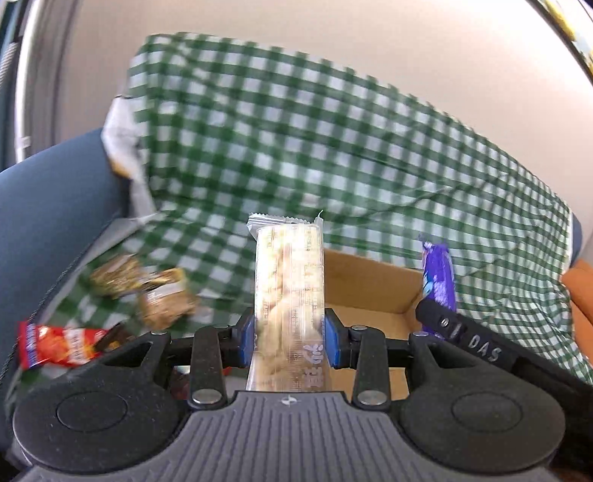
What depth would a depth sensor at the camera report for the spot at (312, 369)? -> 13.2cm
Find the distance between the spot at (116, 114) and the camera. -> 43.1cm
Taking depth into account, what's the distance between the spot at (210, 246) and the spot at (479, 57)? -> 101.6cm
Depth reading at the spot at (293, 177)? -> 61.1cm
